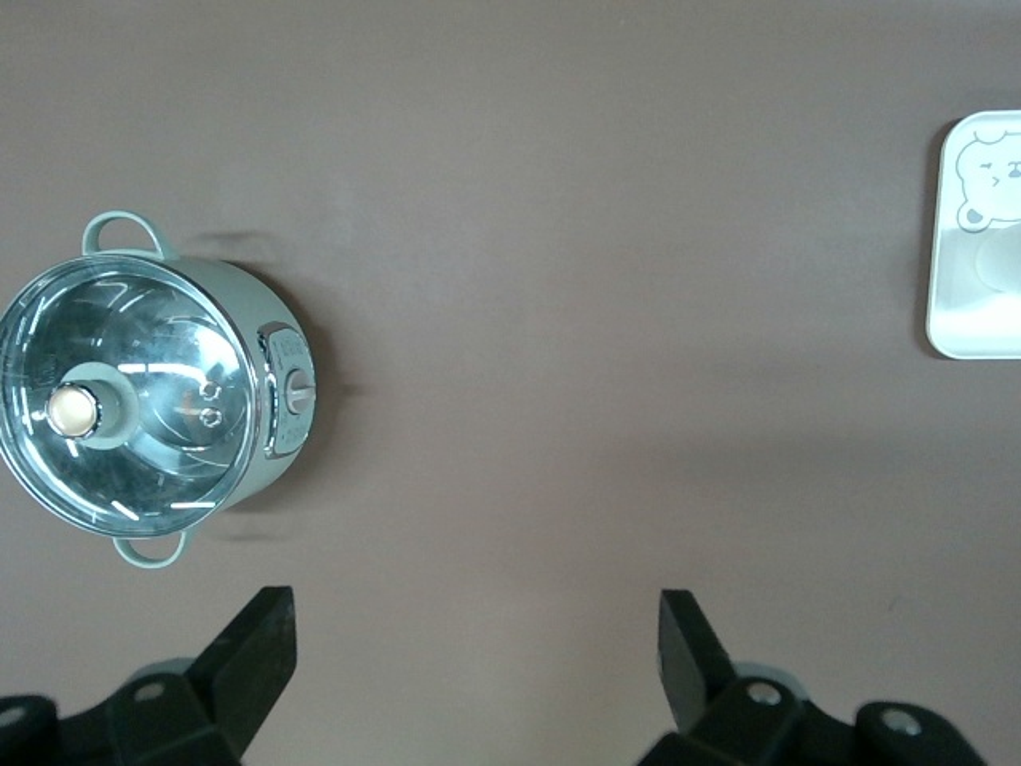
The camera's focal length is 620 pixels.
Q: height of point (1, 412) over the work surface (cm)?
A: ~13.1 cm.
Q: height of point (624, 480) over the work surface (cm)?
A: ~0.0 cm.
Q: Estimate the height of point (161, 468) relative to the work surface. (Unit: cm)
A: ~10.4 cm.
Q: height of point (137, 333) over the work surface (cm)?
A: ~7.6 cm.
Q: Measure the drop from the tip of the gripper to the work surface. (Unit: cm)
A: ~46.5 cm.
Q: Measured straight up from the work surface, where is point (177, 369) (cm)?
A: ~7.6 cm.
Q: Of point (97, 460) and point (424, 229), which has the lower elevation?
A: Point (424, 229).
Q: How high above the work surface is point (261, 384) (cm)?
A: ~12.6 cm.
